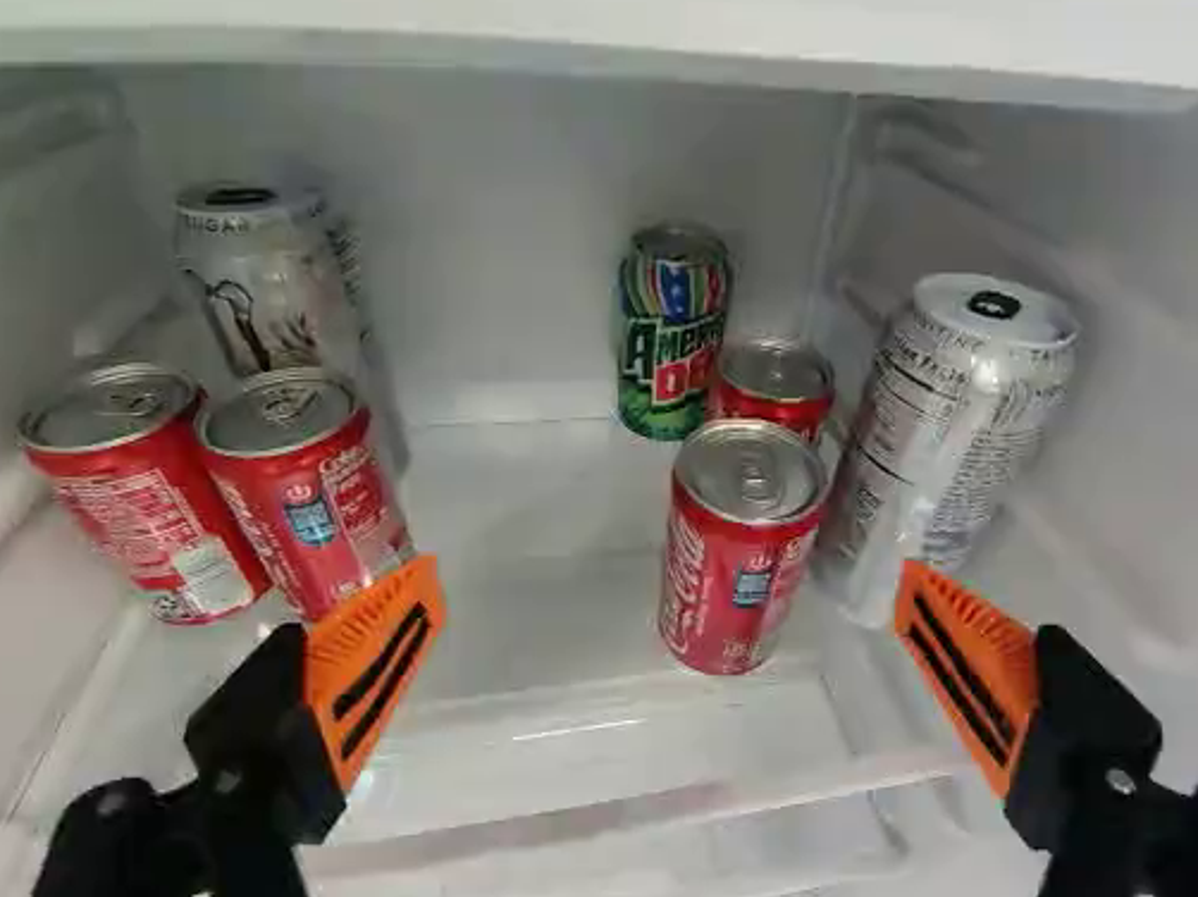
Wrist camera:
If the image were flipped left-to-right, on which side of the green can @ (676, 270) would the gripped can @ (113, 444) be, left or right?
Right.
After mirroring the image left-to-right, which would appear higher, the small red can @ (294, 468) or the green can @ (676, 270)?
The green can.
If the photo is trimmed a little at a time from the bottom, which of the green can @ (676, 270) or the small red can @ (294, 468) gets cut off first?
The small red can.
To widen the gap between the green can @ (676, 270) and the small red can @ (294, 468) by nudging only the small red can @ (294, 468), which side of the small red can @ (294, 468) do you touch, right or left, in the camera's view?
Right.
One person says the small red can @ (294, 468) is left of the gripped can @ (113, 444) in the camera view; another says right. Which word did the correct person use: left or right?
Right.
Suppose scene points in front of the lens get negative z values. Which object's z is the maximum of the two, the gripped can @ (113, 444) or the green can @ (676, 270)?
The gripped can.
